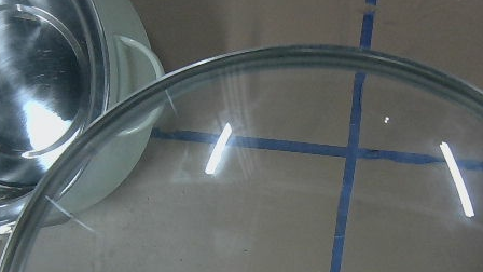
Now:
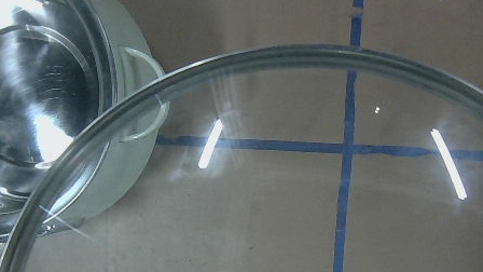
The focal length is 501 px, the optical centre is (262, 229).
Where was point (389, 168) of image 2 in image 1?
[394, 175]
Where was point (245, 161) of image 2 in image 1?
[245, 160]
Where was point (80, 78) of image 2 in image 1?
[72, 64]
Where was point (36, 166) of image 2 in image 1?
[22, 155]
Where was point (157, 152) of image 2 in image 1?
[152, 146]
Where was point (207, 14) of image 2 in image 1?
[210, 3]
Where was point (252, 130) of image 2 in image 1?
[253, 127]
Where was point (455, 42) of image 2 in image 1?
[470, 46]
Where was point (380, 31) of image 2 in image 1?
[392, 30]
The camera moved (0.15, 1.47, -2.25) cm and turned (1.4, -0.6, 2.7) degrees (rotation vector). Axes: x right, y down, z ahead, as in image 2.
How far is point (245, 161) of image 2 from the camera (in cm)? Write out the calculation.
Same point in image 1: (245, 160)
Lens distortion: small
Corrected for the turn = (245, 160) rotated by (-1.4, 0.6, -2.7) degrees = (247, 173)
Disparity in y = 173 - 161 = 12 px
Pixels from centre = 173 - 229 = -56 px
Depth = (focal length * move down - pixels from centre * move ahead) / disparity = (501 * 1.47 - (-56) * (-2.25)) / 12 = (736.47 - 126) / 12 = 610.47 / 12 = 50.9 cm
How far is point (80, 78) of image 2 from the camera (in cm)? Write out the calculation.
Same point in image 1: (72, 64)
Lens distortion: small
Corrected for the turn = (72, 64) rotated by (-1.4, 0.6, -2.7) degrees = (72, 87)
Disparity in y = 87 - 78 = 9 px, too small to triangulate
Depth ≈ 47.7 cm
